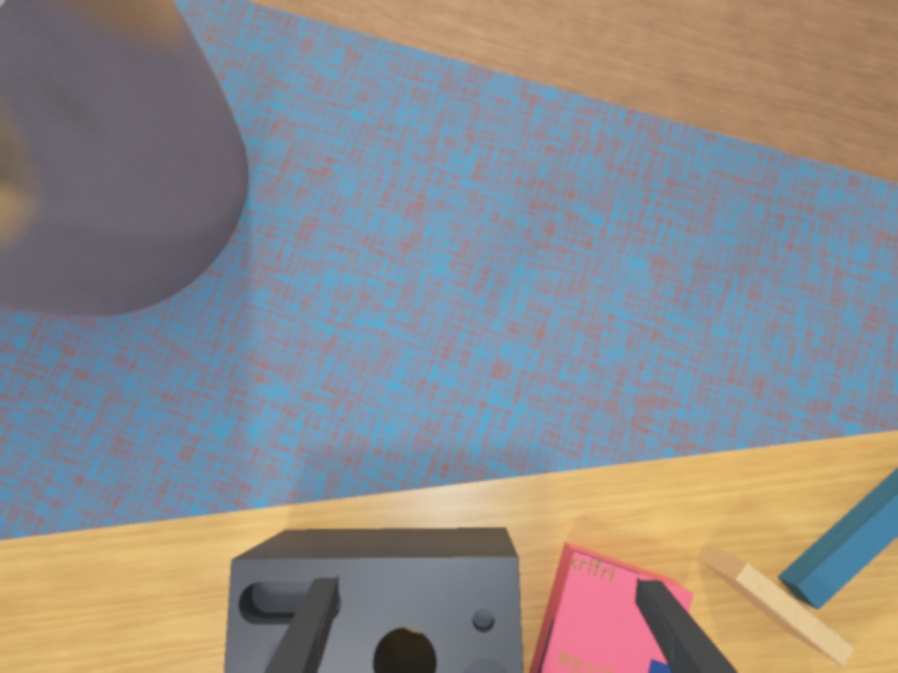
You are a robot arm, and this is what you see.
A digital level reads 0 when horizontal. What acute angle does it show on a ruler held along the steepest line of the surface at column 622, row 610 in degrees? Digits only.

0

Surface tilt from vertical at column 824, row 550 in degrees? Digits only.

1

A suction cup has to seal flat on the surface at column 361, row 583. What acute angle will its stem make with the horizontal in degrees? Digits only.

90

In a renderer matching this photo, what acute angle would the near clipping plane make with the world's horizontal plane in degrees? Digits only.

11

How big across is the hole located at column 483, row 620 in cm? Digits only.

1

